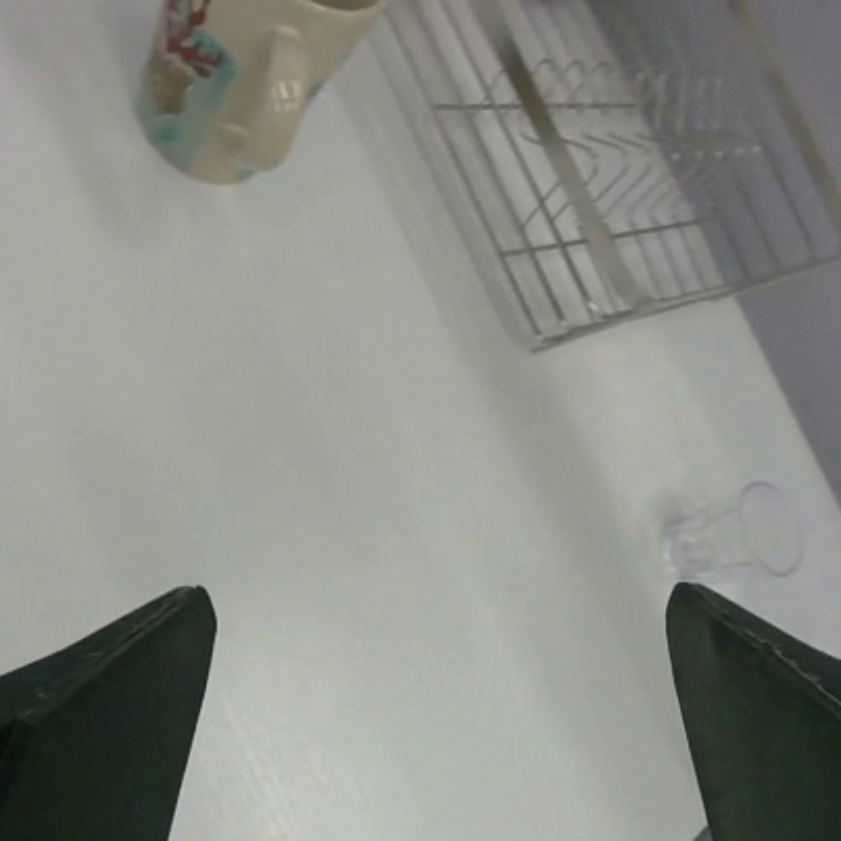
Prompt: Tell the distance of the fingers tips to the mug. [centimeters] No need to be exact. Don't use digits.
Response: thirty-two centimetres

